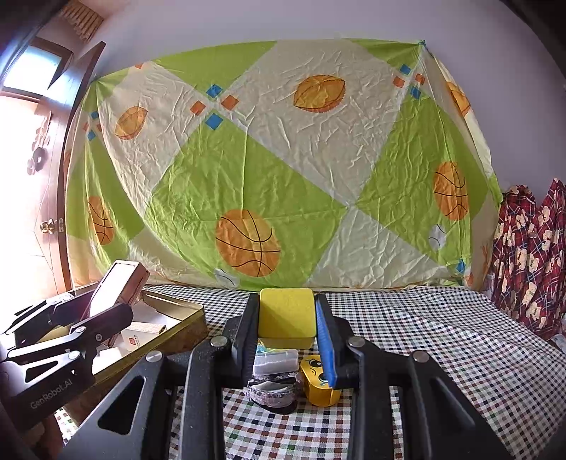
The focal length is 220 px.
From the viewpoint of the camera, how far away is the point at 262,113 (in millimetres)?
459

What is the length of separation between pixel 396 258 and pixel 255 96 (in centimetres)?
53.5

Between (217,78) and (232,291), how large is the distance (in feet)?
1.913

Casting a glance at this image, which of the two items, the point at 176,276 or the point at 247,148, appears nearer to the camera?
the point at 247,148

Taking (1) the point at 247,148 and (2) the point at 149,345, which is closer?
(2) the point at 149,345

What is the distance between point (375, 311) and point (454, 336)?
17.5 centimetres

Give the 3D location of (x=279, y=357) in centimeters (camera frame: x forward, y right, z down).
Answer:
(20.9, -0.6, 12.1)

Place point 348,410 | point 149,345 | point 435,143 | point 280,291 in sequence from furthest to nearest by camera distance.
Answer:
point 435,143
point 149,345
point 348,410
point 280,291

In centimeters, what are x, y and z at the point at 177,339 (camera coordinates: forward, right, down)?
(25.5, -15.0, 13.4)

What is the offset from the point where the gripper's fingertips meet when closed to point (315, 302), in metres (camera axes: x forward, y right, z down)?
(-0.017, 0.015, -0.005)

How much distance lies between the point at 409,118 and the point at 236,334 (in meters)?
0.620

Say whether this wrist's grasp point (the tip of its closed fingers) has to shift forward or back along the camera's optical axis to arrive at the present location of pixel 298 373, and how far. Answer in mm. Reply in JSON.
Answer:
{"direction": "forward", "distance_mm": 77}

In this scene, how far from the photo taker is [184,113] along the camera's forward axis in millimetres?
462

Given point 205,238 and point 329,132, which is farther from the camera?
point 205,238

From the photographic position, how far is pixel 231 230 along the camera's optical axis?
1.628 ft

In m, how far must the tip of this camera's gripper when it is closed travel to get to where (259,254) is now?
0.376

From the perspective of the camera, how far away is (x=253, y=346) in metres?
0.085

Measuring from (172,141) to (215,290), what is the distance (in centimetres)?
41.5

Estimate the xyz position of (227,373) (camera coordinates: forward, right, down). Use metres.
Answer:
(0.066, -0.021, 0.046)

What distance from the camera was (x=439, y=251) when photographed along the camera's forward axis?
18.46 inches

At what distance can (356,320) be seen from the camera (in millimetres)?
373

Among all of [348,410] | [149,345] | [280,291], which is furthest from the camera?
[149,345]

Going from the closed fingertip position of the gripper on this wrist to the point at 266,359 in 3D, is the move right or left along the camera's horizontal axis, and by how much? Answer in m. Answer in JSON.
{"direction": "left", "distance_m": 0.021}

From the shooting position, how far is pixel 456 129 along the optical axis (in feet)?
1.401

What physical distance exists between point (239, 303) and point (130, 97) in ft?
2.425

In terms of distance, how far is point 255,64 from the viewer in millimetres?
439

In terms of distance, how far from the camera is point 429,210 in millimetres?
462
